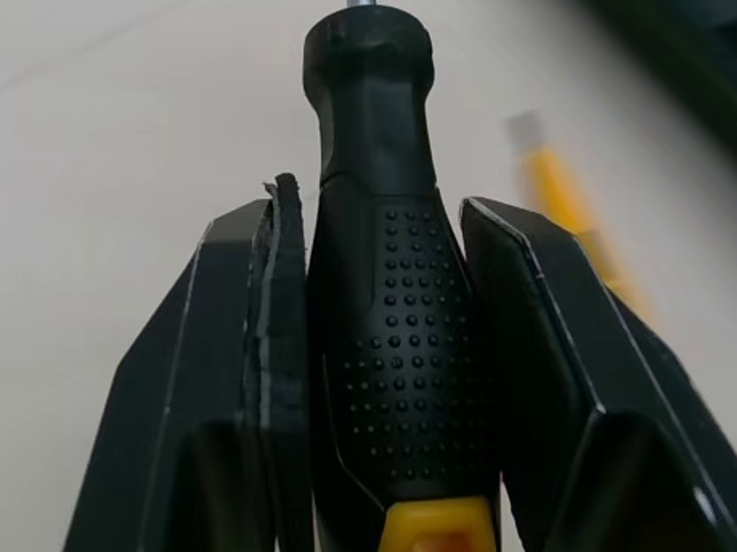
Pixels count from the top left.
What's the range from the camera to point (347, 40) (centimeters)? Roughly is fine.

around 9 centimeters

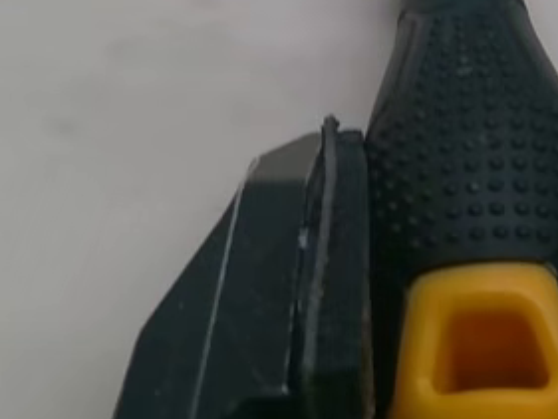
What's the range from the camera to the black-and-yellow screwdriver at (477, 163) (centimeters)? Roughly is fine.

around 8 centimeters

